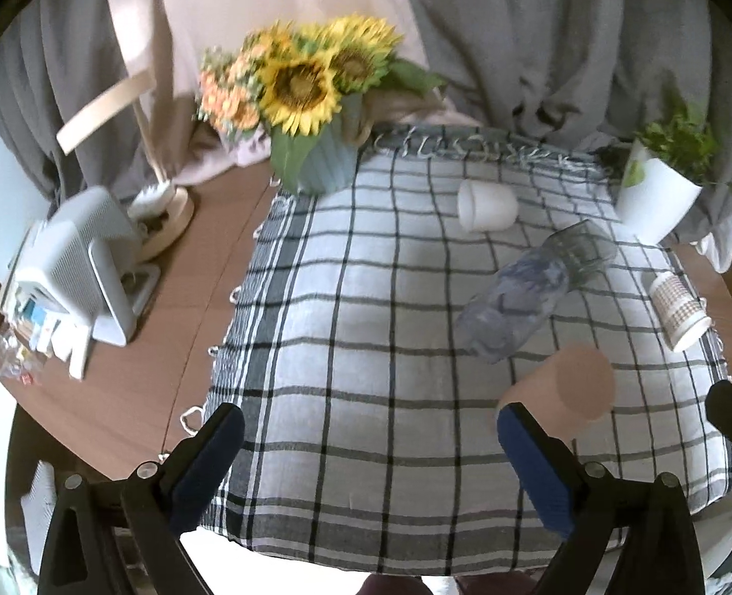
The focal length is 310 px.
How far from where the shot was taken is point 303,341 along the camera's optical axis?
315 mm

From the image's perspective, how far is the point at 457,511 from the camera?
206 millimetres

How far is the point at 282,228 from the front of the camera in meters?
0.424

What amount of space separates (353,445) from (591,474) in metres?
0.223

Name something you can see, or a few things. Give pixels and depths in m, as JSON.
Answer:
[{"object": "cup", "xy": [571, 389], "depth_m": 0.158}]

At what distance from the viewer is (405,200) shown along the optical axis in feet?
1.431

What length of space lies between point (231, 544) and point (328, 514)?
10.5 centimetres

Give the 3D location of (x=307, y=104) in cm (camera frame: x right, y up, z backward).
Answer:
(-6.2, 20.6, -27.9)

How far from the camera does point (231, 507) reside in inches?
8.57

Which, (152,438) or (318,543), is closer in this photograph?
(318,543)

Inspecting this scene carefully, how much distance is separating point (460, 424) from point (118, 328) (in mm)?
440

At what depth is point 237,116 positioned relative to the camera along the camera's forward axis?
0.270m

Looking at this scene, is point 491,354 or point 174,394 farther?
point 174,394

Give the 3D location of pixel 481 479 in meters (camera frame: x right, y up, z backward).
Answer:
(0.099, -0.156, -0.219)

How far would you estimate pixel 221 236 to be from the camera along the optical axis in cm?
44.2

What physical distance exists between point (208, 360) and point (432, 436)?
9.99 inches

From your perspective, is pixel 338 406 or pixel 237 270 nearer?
pixel 338 406

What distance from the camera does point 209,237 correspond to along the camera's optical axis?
0.445 m
